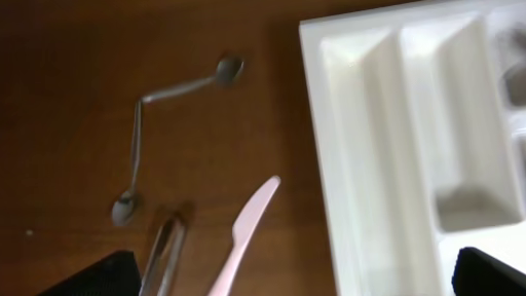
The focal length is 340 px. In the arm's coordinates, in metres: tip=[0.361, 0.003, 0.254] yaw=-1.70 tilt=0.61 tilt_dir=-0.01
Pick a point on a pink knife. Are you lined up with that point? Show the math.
Pink knife: at (253, 210)
Spot straight below the gripper: (319, 217)
Gap right in the picture ≈ -0.071 m
Gap up in the picture ≈ 0.007 m
Picture right, in the arm's axes = (cos(yaw), sin(yaw)) = (cos(-1.70), sin(-1.70)) = (-0.129, -0.992)
Picture up, in the arm's axes = (-sin(yaw), cos(yaw)) = (0.992, -0.129)
Move = gap right · picture right + gap up · picture up = -0.071 · (-0.129, -0.992) + 0.007 · (0.992, -0.129) = (0.016, 0.070) m
New position = tip + move = (0.361, 0.003) + (0.016, 0.070) = (0.377, 0.073) m
Distance to move = √(0.016² + 0.070²) = 0.072 m
Lined up (within 0.02 m)? 0.072 ≥ 0.02, so no
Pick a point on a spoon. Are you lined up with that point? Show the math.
Spoon: at (230, 65)
Spot straight below the gripper: (319, 217)
Gap right in the picture ≈ -0.103 m
Gap up in the picture ≈ 0.171 m
Picture right, in the arm's axes = (cos(yaw), sin(yaw)) = (cos(-1.70), sin(-1.70)) = (-0.129, -0.992)
Picture up, in the arm's axes = (-sin(yaw), cos(yaw)) = (0.992, -0.129)
Move = gap right · picture right + gap up · picture up = -0.103 · (-0.129, -0.992) + 0.171 · (0.992, -0.129) = (0.183, 0.080) m
New position = tip + move = (0.361, 0.003) + (0.183, 0.080) = (0.544, 0.083) m
Distance to move = √(0.183² + 0.080²) = 0.200 m
Lined up (within 0.02 m)? 0.200 ≥ 0.02, so no
